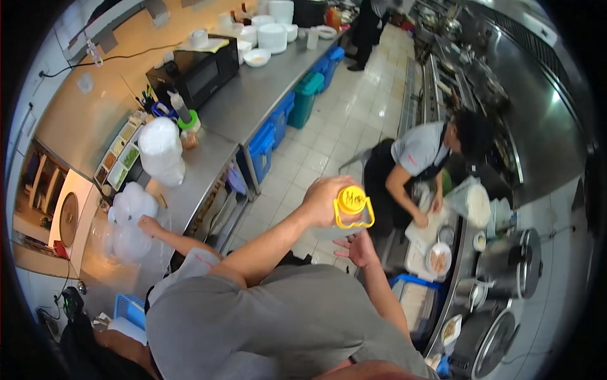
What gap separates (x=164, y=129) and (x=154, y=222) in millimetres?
313

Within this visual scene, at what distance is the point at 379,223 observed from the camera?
1.416 metres

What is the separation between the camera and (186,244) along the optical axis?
526 mm

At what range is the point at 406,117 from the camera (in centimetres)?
249.0

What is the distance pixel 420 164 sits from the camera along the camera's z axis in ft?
2.618

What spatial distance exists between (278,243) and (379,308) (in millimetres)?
339

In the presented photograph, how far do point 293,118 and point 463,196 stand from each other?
1584 millimetres

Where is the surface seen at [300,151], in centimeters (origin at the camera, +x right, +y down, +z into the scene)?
(-5.1, -38.2, 193.9)

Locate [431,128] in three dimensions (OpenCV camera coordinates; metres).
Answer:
(0.609, -0.292, 0.764)

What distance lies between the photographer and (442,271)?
34.69 inches

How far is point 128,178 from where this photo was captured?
67.5 centimetres

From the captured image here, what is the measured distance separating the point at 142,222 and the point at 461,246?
1561 mm

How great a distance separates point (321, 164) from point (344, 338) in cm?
180.9

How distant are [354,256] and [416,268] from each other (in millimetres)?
683

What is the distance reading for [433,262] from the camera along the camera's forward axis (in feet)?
3.034

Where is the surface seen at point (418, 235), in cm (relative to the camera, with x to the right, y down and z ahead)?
(69.6, 28.6, 102.8)

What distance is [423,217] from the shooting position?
0.951 meters

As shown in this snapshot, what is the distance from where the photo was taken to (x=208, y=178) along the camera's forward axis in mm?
745
